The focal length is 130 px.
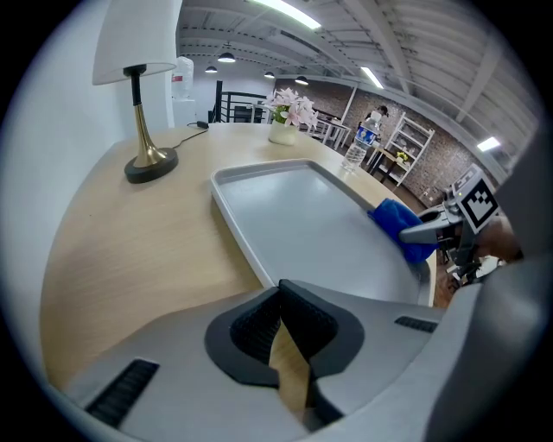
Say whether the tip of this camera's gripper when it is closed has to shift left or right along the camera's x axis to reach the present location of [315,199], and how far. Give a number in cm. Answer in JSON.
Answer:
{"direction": "right", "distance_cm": 6.3}

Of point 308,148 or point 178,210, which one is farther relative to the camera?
point 308,148

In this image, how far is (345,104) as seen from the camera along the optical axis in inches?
148.00

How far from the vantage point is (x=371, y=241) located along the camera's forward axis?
20.0 centimetres

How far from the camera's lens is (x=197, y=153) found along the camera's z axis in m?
0.301

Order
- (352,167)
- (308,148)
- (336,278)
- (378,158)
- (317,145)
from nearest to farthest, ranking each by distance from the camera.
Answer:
(336,278) < (352,167) < (308,148) < (317,145) < (378,158)

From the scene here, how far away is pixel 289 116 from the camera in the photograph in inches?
14.50

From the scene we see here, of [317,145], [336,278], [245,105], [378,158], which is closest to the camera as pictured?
[336,278]

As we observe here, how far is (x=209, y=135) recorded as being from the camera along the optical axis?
0.410 m

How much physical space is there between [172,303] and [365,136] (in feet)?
1.940

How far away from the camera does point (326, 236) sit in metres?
0.185

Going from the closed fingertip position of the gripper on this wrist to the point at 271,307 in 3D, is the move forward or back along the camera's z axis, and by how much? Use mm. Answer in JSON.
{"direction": "back", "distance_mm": 23}

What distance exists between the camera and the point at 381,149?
6.667ft

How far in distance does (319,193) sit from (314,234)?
0.108m

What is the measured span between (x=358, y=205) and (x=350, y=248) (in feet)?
0.423

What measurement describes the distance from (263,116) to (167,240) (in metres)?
4.395

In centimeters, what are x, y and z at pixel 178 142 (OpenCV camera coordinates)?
(-32.8, -24.8, 33.0)

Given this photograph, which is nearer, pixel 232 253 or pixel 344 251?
pixel 232 253

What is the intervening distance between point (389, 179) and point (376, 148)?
2.193 meters

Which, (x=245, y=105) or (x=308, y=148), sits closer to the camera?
(x=308, y=148)

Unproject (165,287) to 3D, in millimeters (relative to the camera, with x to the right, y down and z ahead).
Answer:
(-121, 74, 104)

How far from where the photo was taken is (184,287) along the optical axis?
11.1cm

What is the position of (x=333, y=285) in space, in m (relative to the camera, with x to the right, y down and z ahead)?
(0.064, 0.079, 0.137)

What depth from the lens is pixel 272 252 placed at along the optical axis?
15.0cm

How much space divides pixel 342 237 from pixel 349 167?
0.373m

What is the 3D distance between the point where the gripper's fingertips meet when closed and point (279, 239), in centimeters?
6.1

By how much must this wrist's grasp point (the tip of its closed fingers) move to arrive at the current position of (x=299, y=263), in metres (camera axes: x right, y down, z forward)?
(0.017, 0.001, 0.038)
